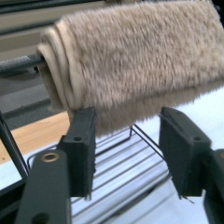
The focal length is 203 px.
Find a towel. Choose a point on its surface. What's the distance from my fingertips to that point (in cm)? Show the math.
Where the fingertips would meet: pixel (125, 123), depth ≈ 11.2 cm
Towel: pixel (138, 61), depth ≈ 11.9 cm
Ahead = object depth - fingertip depth = 11.9 - 11.2 = 0.7 cm
Right of the fingertips ≈ 0.8 cm
Down from the fingertips ≈ -3.7 cm
Distance = √(ahead² + right² + down²) = √(0.7² + 0.8² + (-3.7)²) = 3.8 cm
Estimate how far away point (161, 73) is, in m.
0.122
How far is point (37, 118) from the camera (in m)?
1.302
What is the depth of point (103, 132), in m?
0.128
